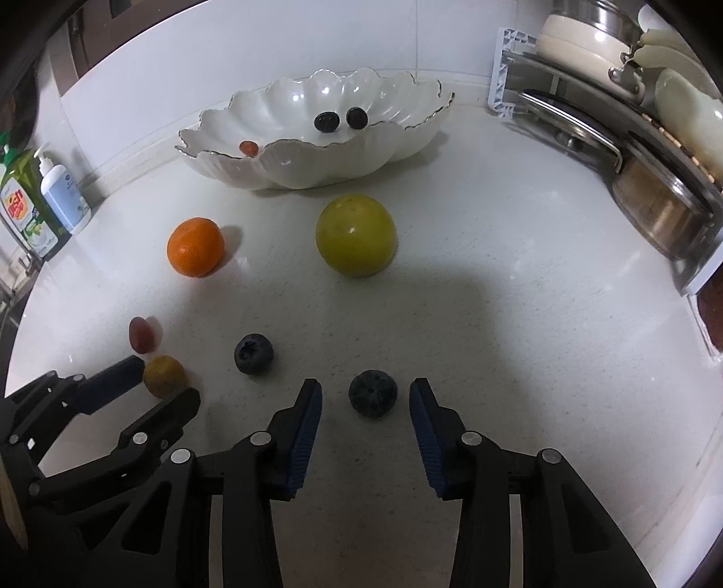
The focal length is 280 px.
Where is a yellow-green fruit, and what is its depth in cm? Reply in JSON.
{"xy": [355, 229], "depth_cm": 14.4}
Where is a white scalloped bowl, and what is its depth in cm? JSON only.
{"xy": [407, 111], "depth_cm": 25.5}
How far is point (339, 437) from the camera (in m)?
0.124
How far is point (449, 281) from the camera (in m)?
0.169
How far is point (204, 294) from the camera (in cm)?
17.4
